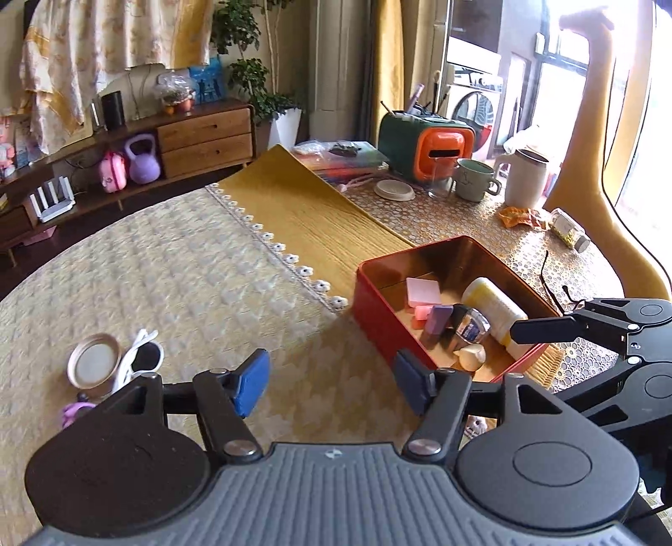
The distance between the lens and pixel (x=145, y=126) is 125.6 cm.
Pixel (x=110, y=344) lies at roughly 28.4 cm from the camera.
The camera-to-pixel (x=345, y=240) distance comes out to 48.3 cm.
